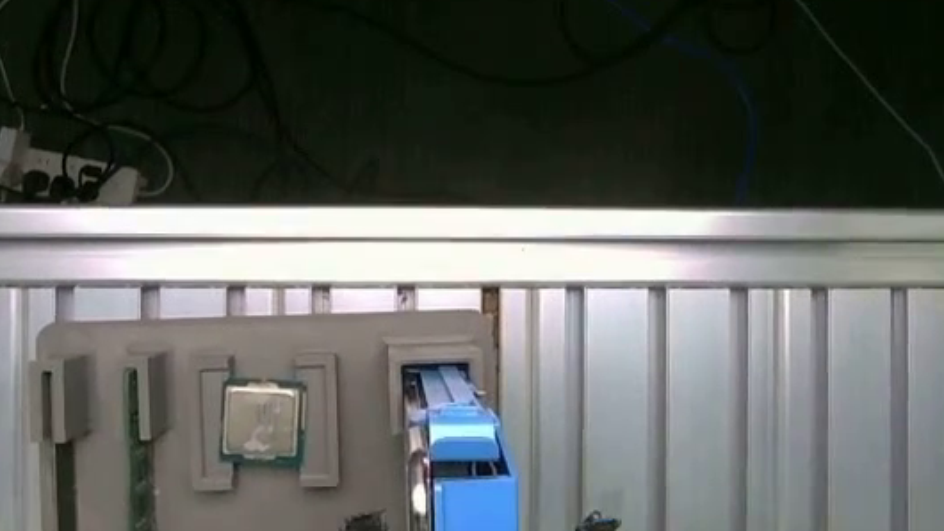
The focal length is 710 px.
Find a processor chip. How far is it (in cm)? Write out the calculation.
Position in the image: (262, 417)
Edge pixels: (260, 463), (264, 382)
Apparent size = √((264 − 260)² + (463 − 382)²) = 81 px
Actual size ≈ 3.5 cm
Depth = focal length × actual size / apparent size = 710 × 3.5 / 81 = 30.7 cm
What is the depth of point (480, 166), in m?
1.14
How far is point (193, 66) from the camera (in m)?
1.12
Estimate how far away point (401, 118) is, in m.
1.13
